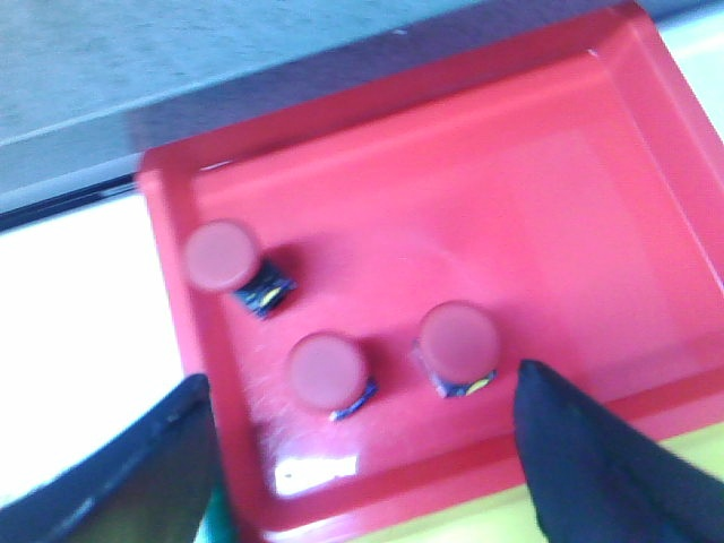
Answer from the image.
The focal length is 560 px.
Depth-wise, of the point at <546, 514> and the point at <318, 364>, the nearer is the point at <546, 514>.
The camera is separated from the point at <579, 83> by 0.365 meters.
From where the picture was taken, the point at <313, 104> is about 0.325 meters away.
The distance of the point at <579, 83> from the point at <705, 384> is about 0.197 meters.
